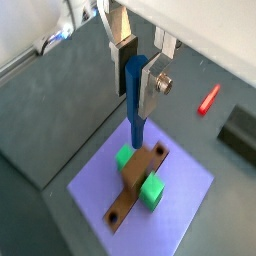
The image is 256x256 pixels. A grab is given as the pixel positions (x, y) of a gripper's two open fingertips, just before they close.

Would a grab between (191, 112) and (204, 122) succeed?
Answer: No

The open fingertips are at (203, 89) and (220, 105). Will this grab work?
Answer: Yes

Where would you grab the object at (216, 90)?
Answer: [[202, 96], [215, 105]]

